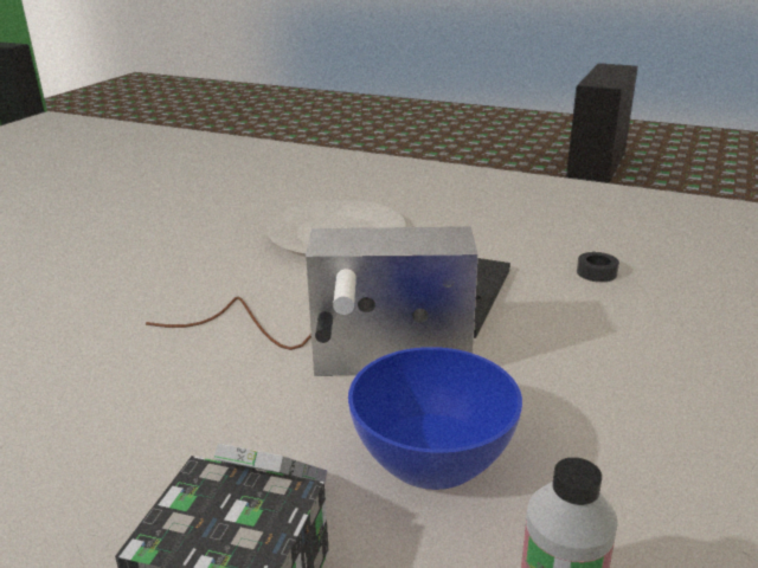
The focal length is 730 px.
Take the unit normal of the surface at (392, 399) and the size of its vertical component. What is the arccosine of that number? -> 62 degrees
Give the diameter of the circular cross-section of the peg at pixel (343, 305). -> 0.8 in
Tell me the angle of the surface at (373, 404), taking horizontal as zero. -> 65 degrees
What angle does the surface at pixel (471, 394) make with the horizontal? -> 64 degrees
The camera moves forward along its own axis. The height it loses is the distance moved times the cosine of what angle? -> 62 degrees
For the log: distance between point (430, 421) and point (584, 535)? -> 9.5 in
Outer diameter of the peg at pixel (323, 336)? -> 0.6 in
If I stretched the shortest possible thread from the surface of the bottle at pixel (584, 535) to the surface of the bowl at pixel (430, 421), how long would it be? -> 2.7 in
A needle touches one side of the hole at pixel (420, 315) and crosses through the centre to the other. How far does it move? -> 0.6 in
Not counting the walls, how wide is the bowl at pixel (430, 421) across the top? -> 5.6 in
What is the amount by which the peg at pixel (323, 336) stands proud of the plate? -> 1.4 in
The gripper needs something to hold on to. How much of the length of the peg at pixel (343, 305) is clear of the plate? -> 2.2 in
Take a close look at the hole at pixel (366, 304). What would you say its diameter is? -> 0.7 in
